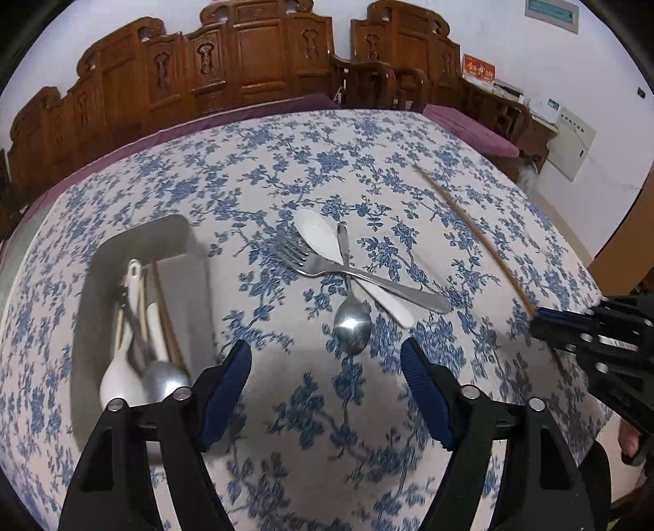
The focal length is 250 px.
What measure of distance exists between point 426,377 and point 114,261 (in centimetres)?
29.2

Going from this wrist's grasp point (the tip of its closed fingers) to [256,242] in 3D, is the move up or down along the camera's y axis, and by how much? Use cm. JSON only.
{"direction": "up", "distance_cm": 7.1}

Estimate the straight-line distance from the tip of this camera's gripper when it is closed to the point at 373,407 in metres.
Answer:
0.076

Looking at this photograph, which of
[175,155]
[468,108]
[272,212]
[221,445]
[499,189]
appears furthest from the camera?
[468,108]

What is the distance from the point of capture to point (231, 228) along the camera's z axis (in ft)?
0.868

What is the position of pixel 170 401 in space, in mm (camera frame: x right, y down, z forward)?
(-54, 42, 66)

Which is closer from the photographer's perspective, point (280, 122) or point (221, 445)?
point (221, 445)

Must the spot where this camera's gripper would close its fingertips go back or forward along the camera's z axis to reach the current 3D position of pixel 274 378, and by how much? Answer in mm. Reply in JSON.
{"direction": "forward", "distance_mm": 44}

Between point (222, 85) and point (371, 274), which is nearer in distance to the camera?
point (371, 274)

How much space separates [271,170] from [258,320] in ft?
0.785

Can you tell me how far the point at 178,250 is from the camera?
0.233 metres

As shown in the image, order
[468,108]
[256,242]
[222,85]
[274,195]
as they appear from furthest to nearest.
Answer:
[468,108]
[222,85]
[274,195]
[256,242]

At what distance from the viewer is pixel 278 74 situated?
859mm

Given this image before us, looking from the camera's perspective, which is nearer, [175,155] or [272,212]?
[272,212]

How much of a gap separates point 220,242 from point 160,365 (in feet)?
0.471

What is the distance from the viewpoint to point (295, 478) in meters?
0.130

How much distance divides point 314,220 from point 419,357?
183 millimetres

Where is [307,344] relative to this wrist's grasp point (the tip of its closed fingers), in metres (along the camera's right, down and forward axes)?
(-0.014, 0.018, 0.061)

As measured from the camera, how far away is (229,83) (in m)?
0.818

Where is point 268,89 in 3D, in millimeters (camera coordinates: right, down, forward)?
(-267, -863, 891)

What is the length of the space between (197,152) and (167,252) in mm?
278

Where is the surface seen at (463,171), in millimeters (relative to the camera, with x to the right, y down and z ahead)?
(248, -192, 377)

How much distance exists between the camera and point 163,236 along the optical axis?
0.700ft

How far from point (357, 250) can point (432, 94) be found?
141.7 cm

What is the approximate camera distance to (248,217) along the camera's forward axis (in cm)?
27.3

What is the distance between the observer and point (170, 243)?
0.221 metres

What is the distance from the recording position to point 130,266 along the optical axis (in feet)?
0.672
